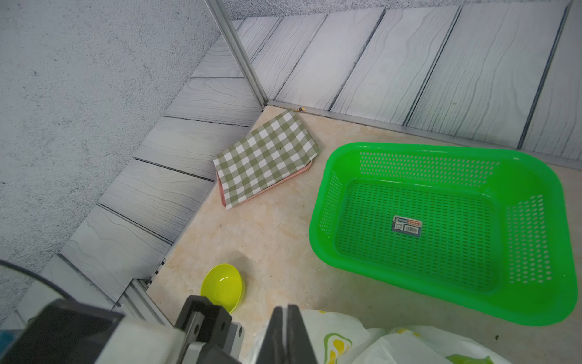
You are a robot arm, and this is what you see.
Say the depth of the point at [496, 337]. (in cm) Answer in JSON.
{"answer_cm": 33.4}

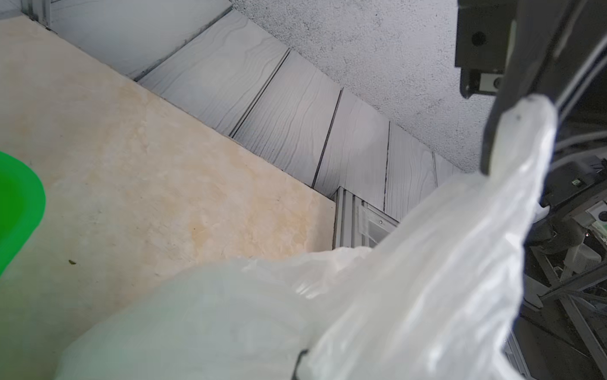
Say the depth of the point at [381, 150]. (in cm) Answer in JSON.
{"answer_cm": 69.8}

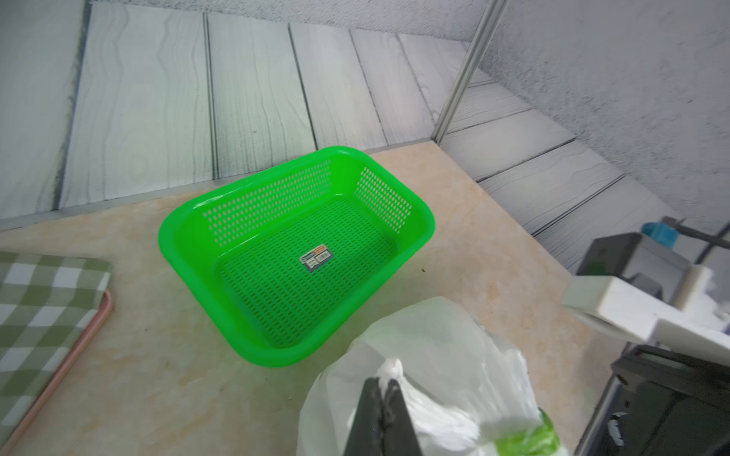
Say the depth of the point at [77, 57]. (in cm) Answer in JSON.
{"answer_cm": 31.0}

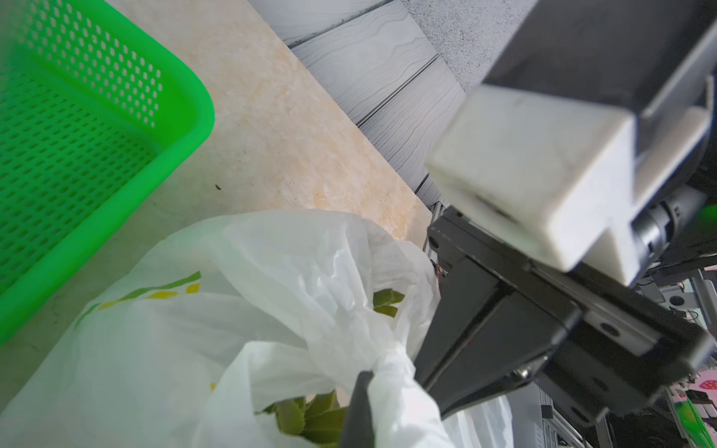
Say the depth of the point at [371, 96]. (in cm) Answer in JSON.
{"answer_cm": 60.2}

